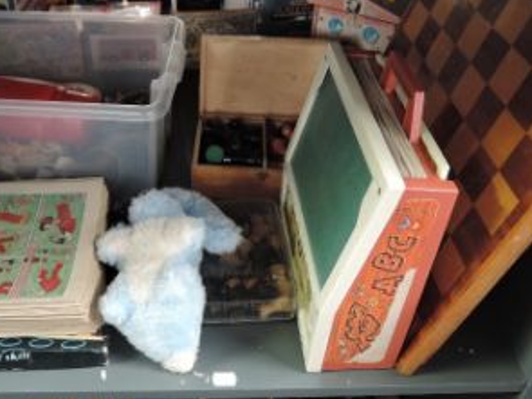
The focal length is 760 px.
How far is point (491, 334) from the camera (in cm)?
77.0
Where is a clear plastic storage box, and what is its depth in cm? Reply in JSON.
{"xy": [36, 123], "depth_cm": 82.6}
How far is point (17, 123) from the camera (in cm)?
82.8
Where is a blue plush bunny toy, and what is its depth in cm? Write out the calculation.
Pixel: (163, 271)
Endpoints: (148, 356), (177, 188)
Size in pixels = sqrt((177 - 148)^2 + (356 - 188)^2) = 170 px
True size ≈ 16.8 cm
Depth = focal length * true size / size in pixels = 760 * 16.8 / 170 = 75.1 cm
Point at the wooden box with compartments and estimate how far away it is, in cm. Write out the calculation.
Pixel: (249, 111)
Endpoints: (222, 197), (271, 38)
Size in pixels = sqrt((271 - 222)^2 + (197 - 38)^2) = 166 px
True size ≈ 20.8 cm
Depth = focal length * true size / size in pixels = 760 * 20.8 / 166 = 95.2 cm
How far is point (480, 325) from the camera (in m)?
0.78
